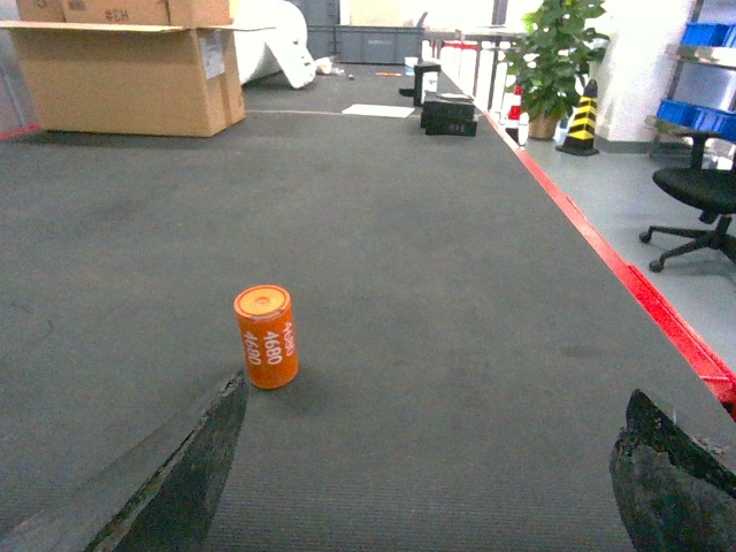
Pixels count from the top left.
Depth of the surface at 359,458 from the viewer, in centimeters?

35.1

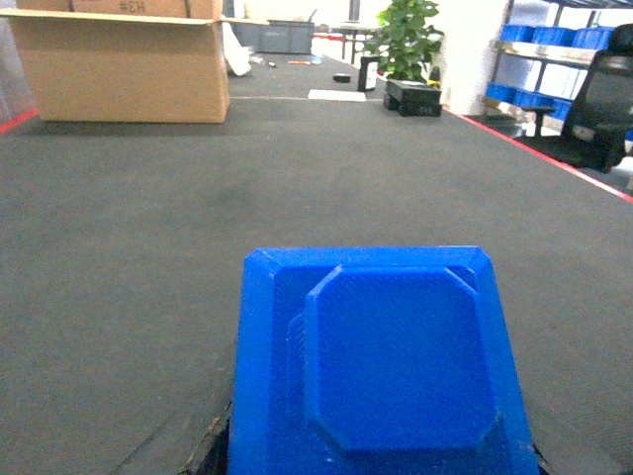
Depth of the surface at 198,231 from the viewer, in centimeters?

57.8

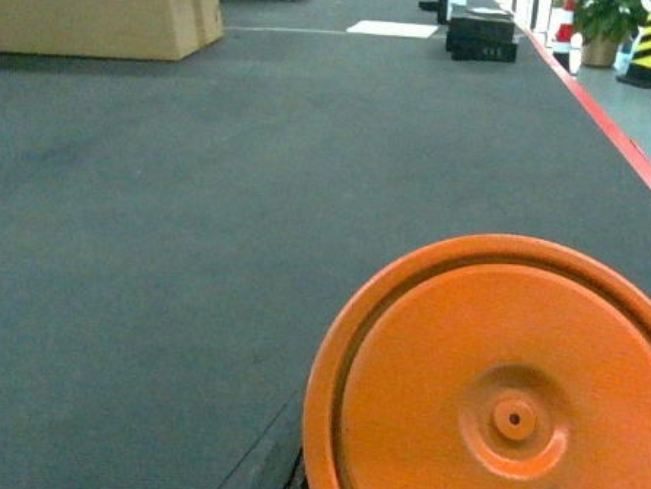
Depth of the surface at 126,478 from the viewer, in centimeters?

35.1

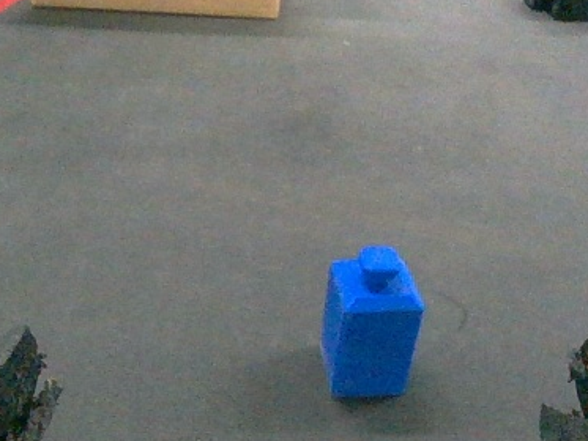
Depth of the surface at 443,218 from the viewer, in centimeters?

57.6

